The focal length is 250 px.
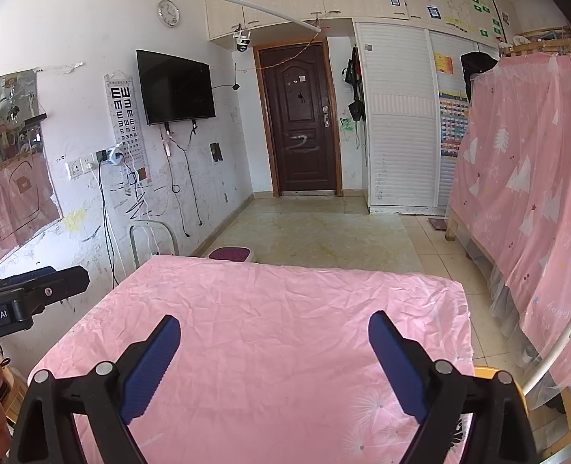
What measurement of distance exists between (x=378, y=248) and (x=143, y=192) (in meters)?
1.752

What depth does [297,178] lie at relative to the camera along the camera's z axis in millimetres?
3151

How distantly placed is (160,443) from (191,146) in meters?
2.071

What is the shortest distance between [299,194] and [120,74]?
252.8 centimetres

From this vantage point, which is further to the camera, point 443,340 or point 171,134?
point 171,134

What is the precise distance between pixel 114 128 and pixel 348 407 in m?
1.553

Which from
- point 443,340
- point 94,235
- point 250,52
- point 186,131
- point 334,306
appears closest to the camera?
point 443,340

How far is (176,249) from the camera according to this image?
2.431 feet

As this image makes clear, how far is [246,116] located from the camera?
2860mm

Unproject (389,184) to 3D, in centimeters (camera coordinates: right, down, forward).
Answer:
(105.7, -49.0, 235.0)

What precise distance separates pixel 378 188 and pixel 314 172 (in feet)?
3.110

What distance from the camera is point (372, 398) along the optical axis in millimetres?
183

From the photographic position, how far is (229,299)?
0.351 meters

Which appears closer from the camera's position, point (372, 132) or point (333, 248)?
point (333, 248)

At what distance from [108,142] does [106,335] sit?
1.227 meters

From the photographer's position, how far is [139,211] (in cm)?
133.3

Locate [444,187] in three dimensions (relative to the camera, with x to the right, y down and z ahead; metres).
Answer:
(1.676, -0.498, 2.215)

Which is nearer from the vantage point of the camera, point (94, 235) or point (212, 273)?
point (212, 273)

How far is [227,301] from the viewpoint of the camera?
1.140 ft

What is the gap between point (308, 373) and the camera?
22.4 centimetres

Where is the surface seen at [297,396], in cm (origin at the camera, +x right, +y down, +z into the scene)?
(1.3, 15.6, 20.0)

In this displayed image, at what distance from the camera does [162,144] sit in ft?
4.989

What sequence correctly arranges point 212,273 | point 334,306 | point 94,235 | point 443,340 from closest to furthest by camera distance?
1. point 443,340
2. point 334,306
3. point 212,273
4. point 94,235
